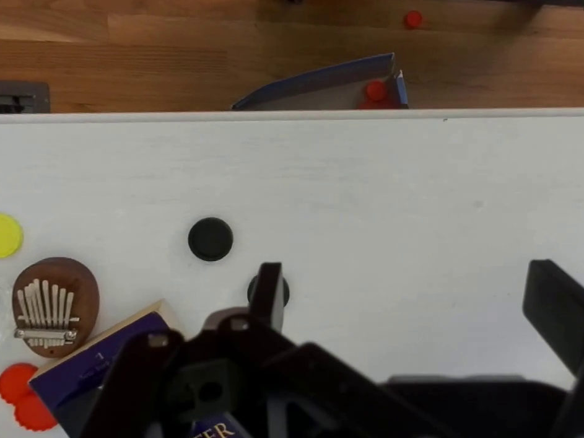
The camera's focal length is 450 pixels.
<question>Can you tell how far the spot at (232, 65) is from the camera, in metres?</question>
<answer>The depth is 0.956 m.</answer>
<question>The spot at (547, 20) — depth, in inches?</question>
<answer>I'd estimate 36.8 in.</answer>
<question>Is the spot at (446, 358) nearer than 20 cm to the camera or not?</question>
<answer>No.</answer>
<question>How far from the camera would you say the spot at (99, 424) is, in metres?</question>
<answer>The camera is 0.085 m from the spot at (99, 424).</answer>
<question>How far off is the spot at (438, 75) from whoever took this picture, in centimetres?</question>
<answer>95.4 cm or so.</answer>
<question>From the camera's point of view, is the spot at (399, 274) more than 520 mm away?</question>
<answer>No.</answer>
